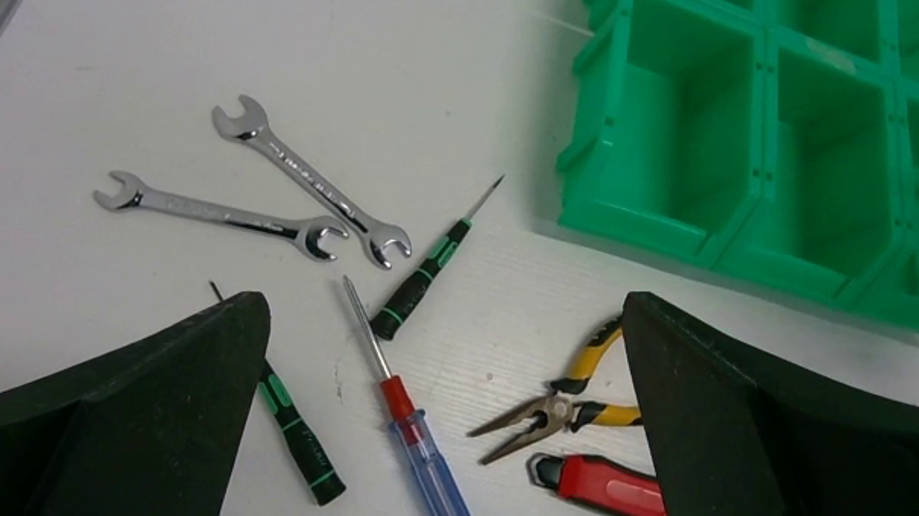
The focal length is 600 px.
1. What side-to-side motion aligns the claw with the red utility knife? (Unit: cm) Round it. Format: JSON Positive means right.
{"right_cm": 8}
2. Looking at this frame, how far are the fingertips from the blue-handled screwdriver seen at column 451, row 515? (Unit: cm) Round it. Format: JSON
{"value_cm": 24}
3. Tell me if the green-banded screwdriver seen at column 410, row 292 is further right than the fingers. Format: JSON
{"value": false}
4. In the direction the gripper is pointing, how far off is the red utility knife? (Unit: cm) Round it. Format: JSON
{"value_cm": 3}
5. Please tell me the depth of the green-banded screwdriver seen at column 410, row 292 as seen from the camera. (Unit: cm) Round it. Format: JSON
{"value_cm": 37}
